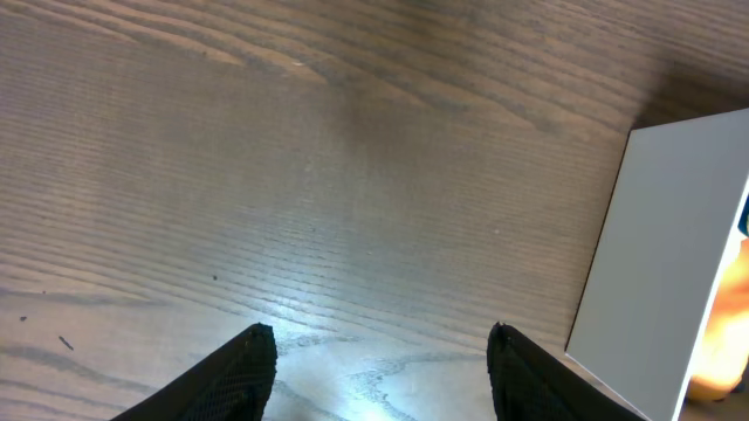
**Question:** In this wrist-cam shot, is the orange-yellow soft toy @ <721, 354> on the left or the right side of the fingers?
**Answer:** right

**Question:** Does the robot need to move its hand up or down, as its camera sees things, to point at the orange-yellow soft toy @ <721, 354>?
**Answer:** down

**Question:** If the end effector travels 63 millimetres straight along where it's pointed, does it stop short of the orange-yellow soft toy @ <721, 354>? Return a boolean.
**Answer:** true

